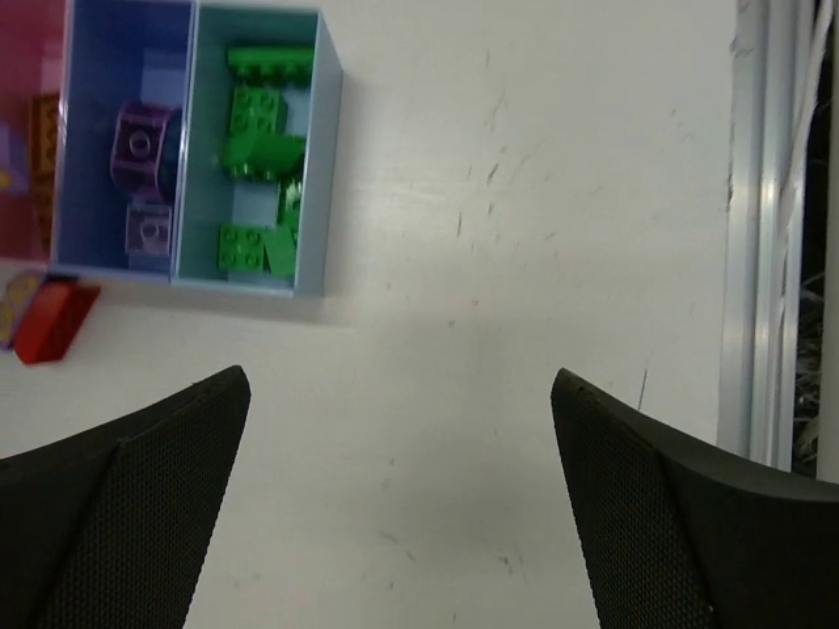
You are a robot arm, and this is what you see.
Roughly how long would you say the red lego at (59,308) is? No need to be exact. Reply in plain English.
=> That's around 0.06 m.
What's the as-the-crow-flies distance from the purple lego at (144,123) to the red lego at (59,308)? No need to be exact. Reply in plain English.
=> Around 0.14 m.
